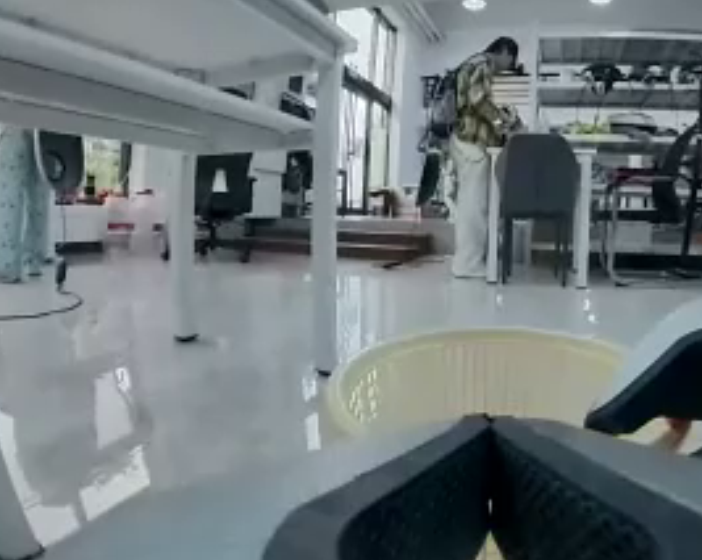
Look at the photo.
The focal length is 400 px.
1. how far away is point x=222, y=456 from the camera in this shot
(in inches) Just the number.
25.5
2. Compare point x=153, y=490 with point x=293, y=393: which one is closer to the camera?
point x=153, y=490
3. From the camera's point of view, is point x=311, y=53 or point x=603, y=46 farther away?
point x=603, y=46
4. Please report the distance between the lens and point x=621, y=93. (in inches) Just the number.
90.6
5. What's the depth of point x=222, y=453 in this frame, in inches? Just the number.
25.9
